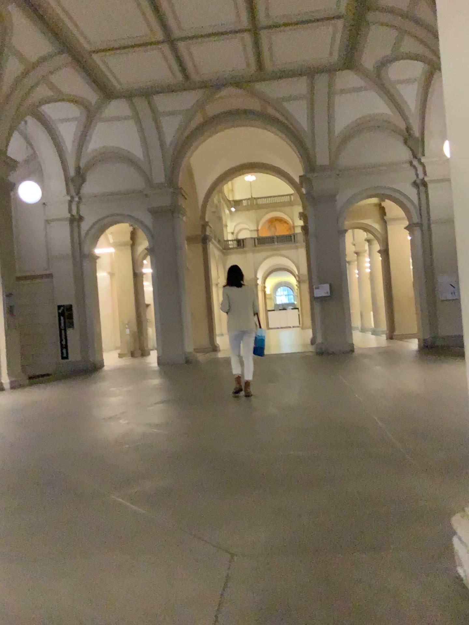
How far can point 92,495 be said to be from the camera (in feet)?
10.1

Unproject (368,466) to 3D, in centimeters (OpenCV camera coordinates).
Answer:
(84, 98, 326)

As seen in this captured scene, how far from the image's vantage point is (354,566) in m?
1.99

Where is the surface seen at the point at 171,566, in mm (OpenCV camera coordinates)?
(-263, 1045, 2117)

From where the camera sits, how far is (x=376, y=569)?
1.96 metres

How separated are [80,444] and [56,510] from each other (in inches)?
62.7

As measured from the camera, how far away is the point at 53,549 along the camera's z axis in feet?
7.78

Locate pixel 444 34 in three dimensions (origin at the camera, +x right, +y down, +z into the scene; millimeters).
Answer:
(721, -954, 1788)

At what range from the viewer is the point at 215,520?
8.43 feet

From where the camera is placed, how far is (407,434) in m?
3.99

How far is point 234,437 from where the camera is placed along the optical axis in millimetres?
4336

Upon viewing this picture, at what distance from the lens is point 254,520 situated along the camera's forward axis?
2.53 metres

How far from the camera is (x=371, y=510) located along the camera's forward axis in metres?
2.53

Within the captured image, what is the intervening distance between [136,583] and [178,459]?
1.77m

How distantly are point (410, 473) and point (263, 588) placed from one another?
1.49 meters
